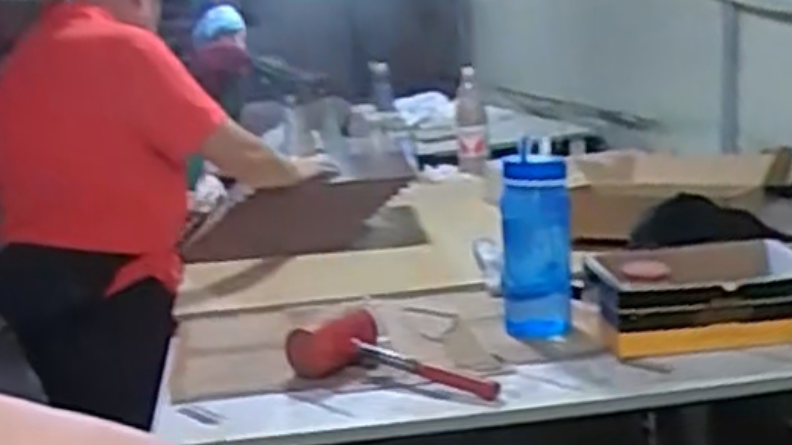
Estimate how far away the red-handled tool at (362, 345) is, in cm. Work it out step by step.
Edge pixels: (286, 357), (499, 383)
Actual size across the line of sight ≈ 29.3 cm
Apparent size = sqrt((499 - 286)^2 + (383 - 357)^2) = 215 px
Focal length ≈ 1050 px
Distance from the camera = focal length * actual size / apparent size = 1050 * 29.3 / 215 = 143.1 cm
